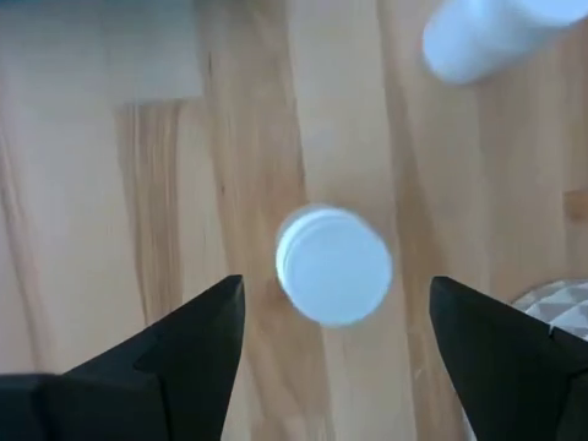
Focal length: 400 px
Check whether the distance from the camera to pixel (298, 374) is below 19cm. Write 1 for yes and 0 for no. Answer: 0
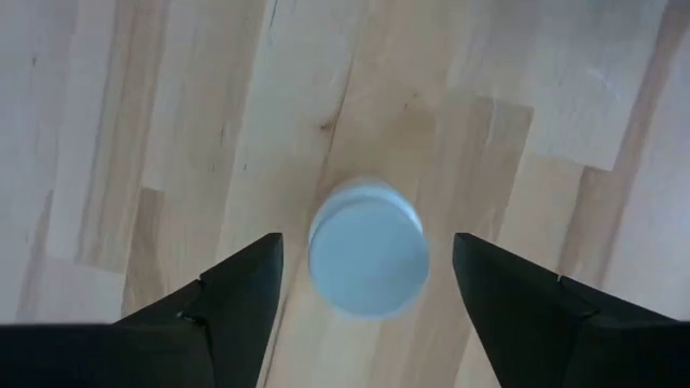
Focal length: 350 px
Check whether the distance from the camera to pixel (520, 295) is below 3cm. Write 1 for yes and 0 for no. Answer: 0
